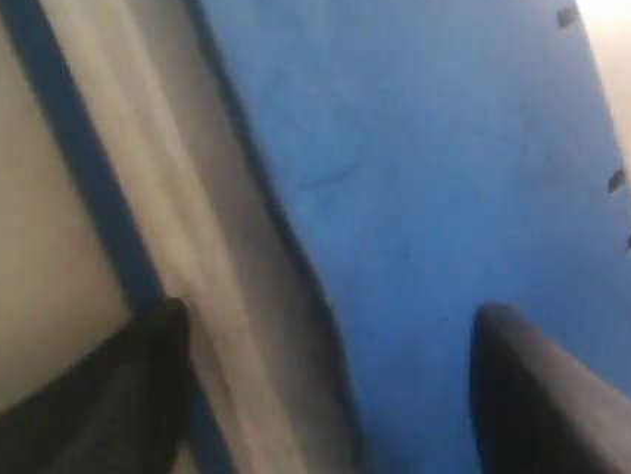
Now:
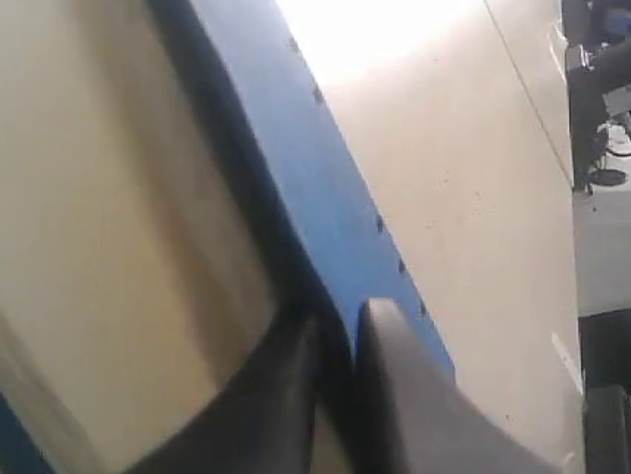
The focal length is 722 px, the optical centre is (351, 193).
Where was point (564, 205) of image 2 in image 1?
out of view
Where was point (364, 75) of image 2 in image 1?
out of view
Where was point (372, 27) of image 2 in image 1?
out of view
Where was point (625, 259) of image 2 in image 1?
out of view
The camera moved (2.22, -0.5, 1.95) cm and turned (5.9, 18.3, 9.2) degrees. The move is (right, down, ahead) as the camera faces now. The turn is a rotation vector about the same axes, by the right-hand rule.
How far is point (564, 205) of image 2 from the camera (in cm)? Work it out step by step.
Same point in image 1: out of view, so can't triangulate
Depth by eye ≈ 69.3 cm
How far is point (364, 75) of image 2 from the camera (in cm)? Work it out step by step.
Same point in image 1: out of view, so can't triangulate
Depth by eye ≈ 37.0 cm
